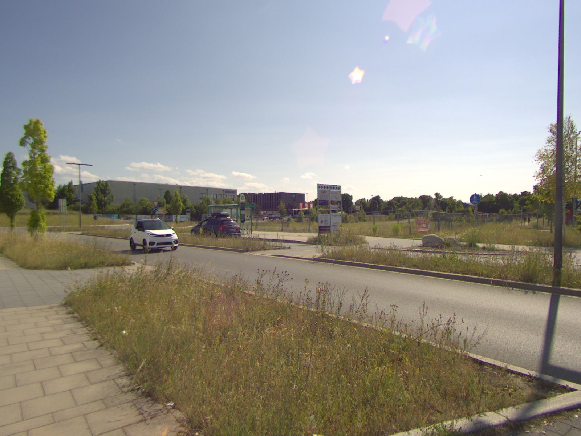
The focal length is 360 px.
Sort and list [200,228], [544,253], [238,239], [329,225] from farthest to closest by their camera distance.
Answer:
[329,225], [200,228], [238,239], [544,253]

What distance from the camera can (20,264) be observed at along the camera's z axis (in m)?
10.9

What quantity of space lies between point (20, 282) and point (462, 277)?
406 inches

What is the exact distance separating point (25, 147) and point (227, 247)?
1068 centimetres

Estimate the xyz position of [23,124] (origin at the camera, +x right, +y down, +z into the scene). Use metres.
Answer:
(-12.64, -4.27, 16.65)

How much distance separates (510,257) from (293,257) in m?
6.27

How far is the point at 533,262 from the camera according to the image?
7772 millimetres

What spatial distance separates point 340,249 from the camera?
39.0ft

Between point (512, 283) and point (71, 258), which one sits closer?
point (512, 283)

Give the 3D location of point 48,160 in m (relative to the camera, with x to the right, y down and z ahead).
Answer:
(-11.94, -2.70, 17.37)

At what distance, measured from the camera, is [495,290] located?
7174 millimetres

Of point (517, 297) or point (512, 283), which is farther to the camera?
point (512, 283)

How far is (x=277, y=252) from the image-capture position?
13.6 metres

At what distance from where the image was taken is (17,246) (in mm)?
14000

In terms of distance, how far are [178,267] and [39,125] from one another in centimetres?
1382

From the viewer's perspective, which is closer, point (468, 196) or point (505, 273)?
point (505, 273)

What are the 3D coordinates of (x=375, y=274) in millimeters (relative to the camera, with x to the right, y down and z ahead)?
(2095, 1352, 8858)

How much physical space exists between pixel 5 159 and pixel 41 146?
11.2 m

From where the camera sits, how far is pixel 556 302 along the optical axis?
20.1ft

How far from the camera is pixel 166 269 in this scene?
7.98m

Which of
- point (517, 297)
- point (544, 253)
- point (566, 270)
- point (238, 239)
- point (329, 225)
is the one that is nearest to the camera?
point (517, 297)

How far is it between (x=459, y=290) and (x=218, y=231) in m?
15.7

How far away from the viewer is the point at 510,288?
7225 millimetres
